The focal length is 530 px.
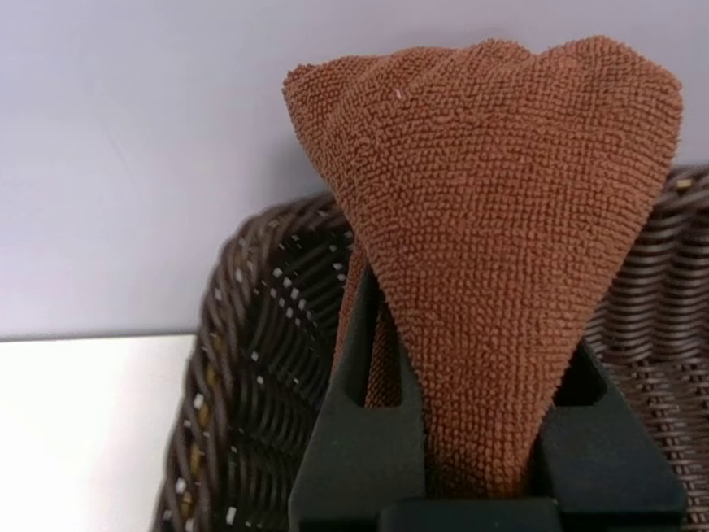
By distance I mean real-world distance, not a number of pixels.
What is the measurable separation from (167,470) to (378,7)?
0.13 m

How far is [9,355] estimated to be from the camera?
0.30 m

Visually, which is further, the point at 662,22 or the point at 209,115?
the point at 209,115

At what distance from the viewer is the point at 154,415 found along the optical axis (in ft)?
0.88

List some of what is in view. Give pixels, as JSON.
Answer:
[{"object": "brown cloth", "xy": [493, 245]}]

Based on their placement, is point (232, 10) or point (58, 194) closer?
point (232, 10)

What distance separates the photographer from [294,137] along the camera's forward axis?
0.570 feet

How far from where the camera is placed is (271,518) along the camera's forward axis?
160 millimetres

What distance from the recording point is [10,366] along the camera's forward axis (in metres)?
0.30

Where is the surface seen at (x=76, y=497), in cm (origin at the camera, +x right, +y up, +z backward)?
(-12.6, -10.6, -25.2)

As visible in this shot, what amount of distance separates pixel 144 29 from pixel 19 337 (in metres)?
0.23

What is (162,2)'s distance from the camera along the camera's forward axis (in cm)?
13.9

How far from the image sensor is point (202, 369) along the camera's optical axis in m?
0.16

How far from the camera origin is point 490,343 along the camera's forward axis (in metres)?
0.07

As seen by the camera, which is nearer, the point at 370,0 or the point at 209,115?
the point at 370,0

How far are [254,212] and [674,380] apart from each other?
0.635 ft

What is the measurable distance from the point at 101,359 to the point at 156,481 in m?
0.08

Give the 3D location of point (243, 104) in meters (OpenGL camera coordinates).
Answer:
(-0.033, 0.049, -0.164)
